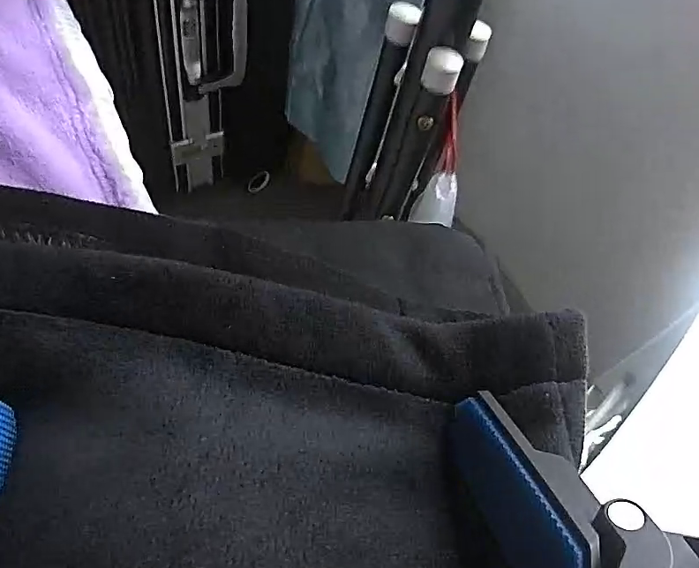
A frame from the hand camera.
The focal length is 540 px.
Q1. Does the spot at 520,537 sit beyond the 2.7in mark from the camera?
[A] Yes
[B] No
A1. [A] Yes

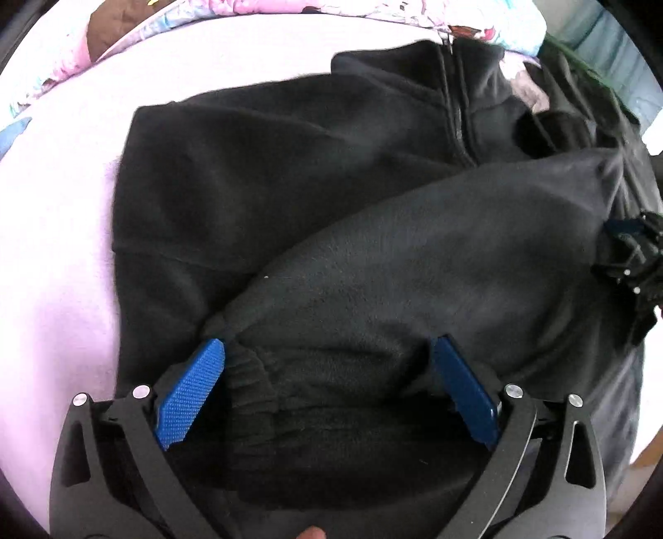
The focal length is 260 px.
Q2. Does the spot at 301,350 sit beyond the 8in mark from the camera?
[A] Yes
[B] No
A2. [B] No

